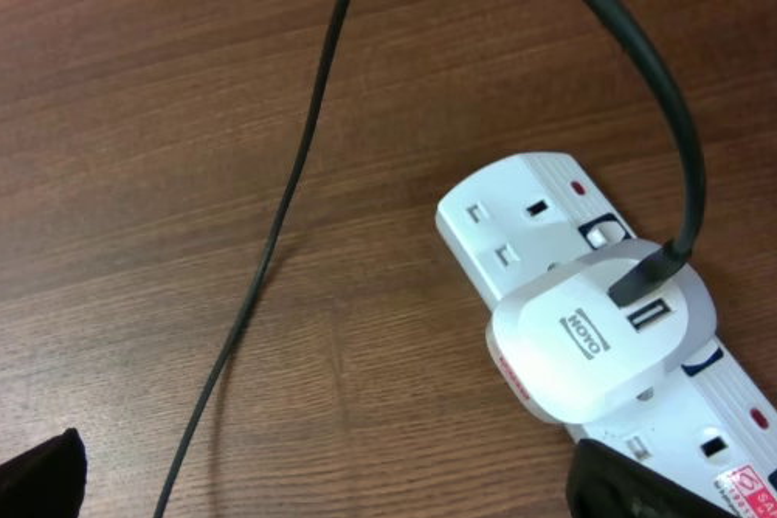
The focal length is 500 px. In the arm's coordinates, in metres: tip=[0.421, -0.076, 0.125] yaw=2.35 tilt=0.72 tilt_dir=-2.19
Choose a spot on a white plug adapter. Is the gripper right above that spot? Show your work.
White plug adapter: pixel (585, 351)
Spot straight below the gripper: (375, 441)
Gap right in the image ≈ 0.073 m
Gap up in the image ≈ 0.030 m
Image right, in the arm's axes = (cos(yaw), sin(yaw)) = (cos(2.35), sin(2.35)) = (-0.703, 0.711)
Image up, in the arm's axes = (-sin(yaw), cos(yaw)) = (-0.711, -0.703)
Move = gap right × image right + gap up × image up = 0.073 × (-0.703, 0.711) + 0.030 × (-0.711, -0.703) = (-0.073, 0.031) m
Goal = tip + move = (0.421, -0.076) + (-0.073, 0.031) = (0.348, -0.045) m
Distance to move = √((-0.073)² + 0.031²) = 0.079 m
Lined up (within 0.02 m)? 0.079 ≥ 0.02, so no
